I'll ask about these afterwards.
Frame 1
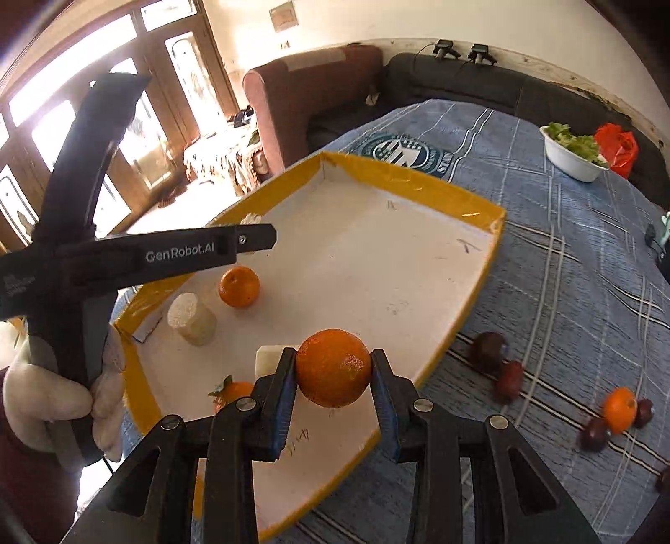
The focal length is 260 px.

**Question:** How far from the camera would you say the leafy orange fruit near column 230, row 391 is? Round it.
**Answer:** 0.14 m.

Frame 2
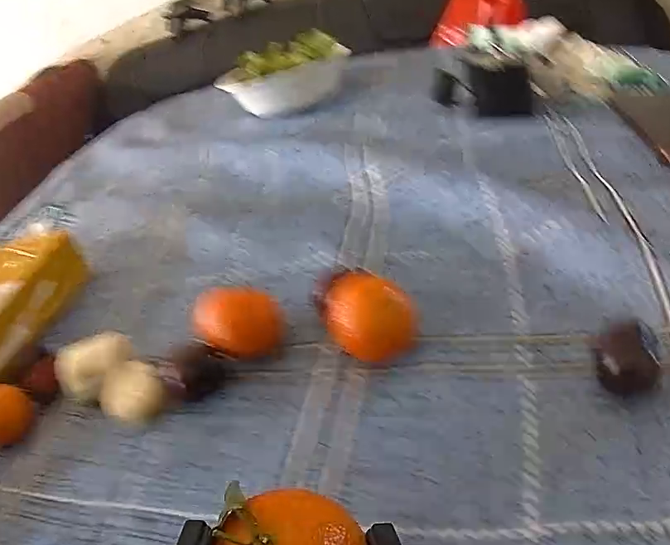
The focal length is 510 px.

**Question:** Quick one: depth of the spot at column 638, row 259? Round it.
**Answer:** 0.21 m.

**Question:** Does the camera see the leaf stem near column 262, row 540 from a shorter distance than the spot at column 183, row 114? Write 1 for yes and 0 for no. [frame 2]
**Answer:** 1

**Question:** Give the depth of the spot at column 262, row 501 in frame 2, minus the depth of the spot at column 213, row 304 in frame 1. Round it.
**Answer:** -0.12 m.

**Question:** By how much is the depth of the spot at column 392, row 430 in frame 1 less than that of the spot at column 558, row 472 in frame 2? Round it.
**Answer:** 0.08 m.

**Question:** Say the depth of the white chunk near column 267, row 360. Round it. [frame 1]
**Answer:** 0.15 m.

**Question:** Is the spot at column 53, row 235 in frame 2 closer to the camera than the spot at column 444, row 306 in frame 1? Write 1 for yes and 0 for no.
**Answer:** 0

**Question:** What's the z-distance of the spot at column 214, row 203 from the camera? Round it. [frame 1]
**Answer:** 1.86 m.

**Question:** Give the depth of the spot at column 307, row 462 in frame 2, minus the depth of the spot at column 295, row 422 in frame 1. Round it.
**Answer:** 0.03 m.

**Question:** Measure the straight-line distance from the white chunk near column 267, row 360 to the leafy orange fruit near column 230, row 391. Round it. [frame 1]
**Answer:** 0.03 m.

